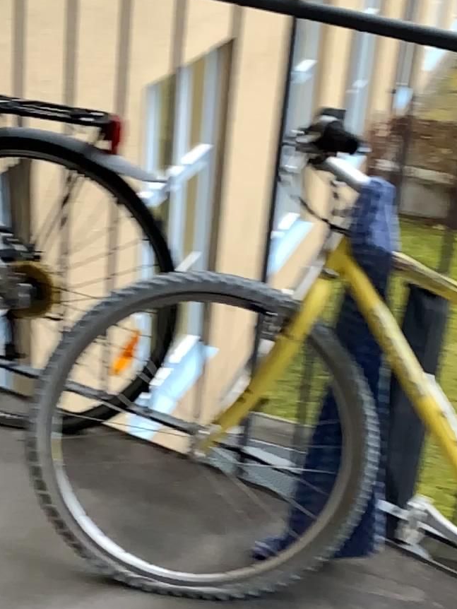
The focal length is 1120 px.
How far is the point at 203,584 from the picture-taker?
208cm

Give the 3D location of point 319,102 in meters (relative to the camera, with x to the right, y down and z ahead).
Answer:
(0.17, -0.38, 2.11)

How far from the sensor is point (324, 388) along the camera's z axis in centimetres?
206

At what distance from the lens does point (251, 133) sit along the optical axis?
88.8 inches

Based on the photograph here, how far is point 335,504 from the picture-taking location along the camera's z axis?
2.14 meters

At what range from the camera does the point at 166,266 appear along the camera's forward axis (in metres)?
2.18

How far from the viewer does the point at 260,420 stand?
2.06 m

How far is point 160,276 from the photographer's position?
2.05 meters

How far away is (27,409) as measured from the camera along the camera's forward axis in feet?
6.95

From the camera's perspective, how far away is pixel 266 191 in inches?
87.4

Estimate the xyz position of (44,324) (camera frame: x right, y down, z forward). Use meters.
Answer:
(-0.40, 0.04, 2.47)
